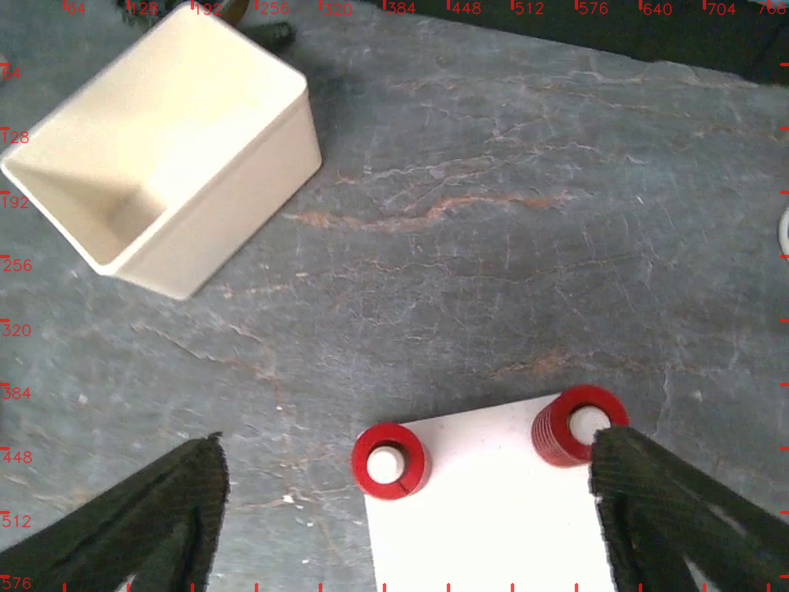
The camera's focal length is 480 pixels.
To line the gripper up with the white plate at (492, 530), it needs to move 4.5 centimeters to the right.
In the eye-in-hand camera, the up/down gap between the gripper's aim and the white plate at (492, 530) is 12.6 centimeters down.
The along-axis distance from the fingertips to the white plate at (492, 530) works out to 7.9 centimeters.
